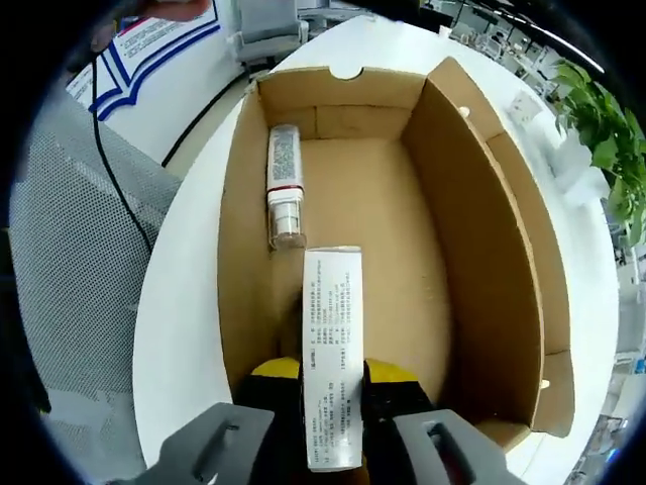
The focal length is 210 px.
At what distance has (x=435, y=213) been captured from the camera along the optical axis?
0.176 m

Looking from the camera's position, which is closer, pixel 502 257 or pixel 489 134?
pixel 502 257

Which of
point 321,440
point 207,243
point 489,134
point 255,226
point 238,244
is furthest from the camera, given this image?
point 489,134

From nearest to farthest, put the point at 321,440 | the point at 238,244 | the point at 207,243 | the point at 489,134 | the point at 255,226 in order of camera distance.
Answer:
1. the point at 321,440
2. the point at 238,244
3. the point at 255,226
4. the point at 207,243
5. the point at 489,134

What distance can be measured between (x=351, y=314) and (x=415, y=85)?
202 mm

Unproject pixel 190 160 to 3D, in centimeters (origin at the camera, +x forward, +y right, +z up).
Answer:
(113.2, -101.1, 70.2)

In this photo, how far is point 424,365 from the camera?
146 mm

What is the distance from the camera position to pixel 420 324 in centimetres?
15.5

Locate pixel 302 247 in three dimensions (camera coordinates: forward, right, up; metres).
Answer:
(0.167, -0.025, 0.010)

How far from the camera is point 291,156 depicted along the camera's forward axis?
0.530 ft

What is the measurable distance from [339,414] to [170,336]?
6.48 inches

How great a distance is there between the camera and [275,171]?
156mm

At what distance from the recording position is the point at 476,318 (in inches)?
5.09

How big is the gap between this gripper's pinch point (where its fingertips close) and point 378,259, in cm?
7.3

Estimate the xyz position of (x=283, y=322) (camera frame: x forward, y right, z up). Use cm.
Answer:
(15.1, -3.8, -4.7)

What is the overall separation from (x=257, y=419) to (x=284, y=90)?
0.695 feet

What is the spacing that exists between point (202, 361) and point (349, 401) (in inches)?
5.27

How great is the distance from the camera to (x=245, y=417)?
50 millimetres

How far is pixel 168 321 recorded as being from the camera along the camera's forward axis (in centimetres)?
14.6

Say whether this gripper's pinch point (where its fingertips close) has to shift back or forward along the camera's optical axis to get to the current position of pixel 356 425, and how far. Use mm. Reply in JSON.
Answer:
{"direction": "back", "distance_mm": 51}

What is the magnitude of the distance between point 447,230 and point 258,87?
201mm

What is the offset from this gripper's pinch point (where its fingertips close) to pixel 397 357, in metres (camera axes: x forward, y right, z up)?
(0.020, 0.038, -0.020)

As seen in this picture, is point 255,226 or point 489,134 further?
point 489,134

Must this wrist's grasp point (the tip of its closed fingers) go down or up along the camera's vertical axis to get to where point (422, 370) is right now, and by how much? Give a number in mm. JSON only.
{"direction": "down", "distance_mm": 33}

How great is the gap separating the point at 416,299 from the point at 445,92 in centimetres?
20.6

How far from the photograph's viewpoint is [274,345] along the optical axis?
135 millimetres
